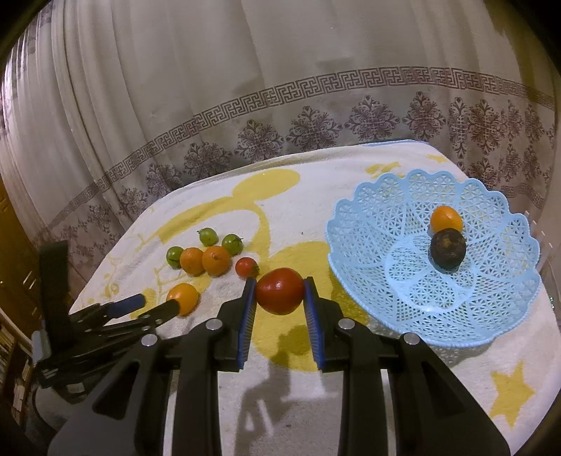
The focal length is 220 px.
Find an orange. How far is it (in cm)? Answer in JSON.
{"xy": [217, 262], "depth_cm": 26.7}
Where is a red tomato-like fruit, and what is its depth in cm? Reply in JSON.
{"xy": [279, 292], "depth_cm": 10.9}
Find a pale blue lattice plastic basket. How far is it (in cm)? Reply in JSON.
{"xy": [377, 235], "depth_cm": 22.2}
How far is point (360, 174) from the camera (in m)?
0.34
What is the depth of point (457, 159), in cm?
37.2
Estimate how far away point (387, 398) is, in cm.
10.6
